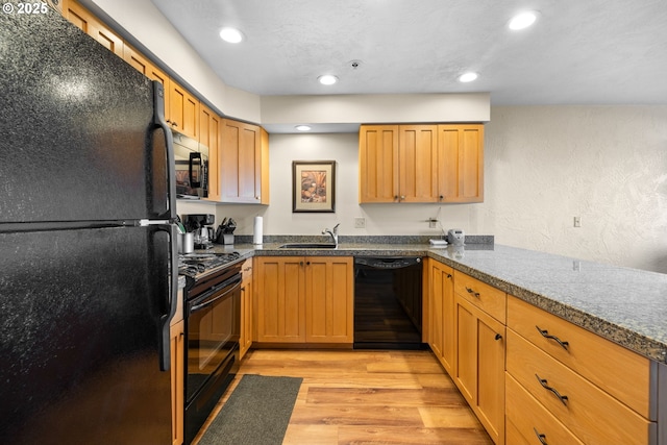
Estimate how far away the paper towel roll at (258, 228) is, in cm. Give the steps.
Edge pixels: (258, 216), (257, 245)
Actual size ≈ 31.5 cm
Size in the image = √((258 − 257)² + (245 − 216)²) = 29 px
Focal length ≈ 280 px
Depth = focal length × actual size / size in the image = 280 × 31.5 / 29 = 304.1 cm
